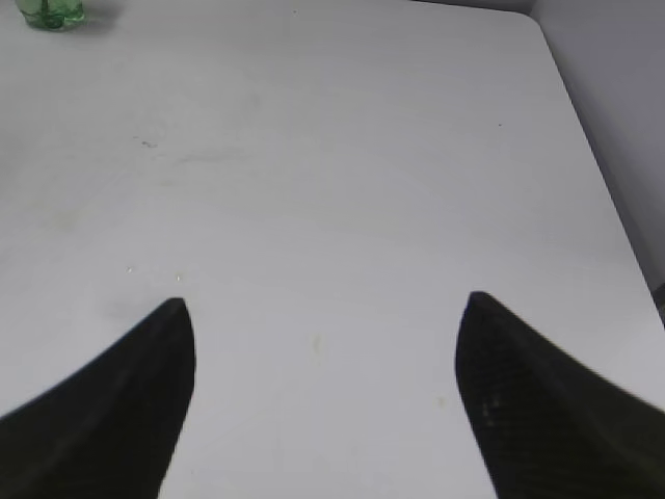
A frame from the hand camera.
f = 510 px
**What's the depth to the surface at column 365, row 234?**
About 40 cm

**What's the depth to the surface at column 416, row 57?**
About 55 cm

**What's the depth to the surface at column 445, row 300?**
About 37 cm

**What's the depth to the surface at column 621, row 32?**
About 49 cm

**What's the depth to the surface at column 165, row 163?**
About 42 cm

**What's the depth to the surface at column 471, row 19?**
About 61 cm

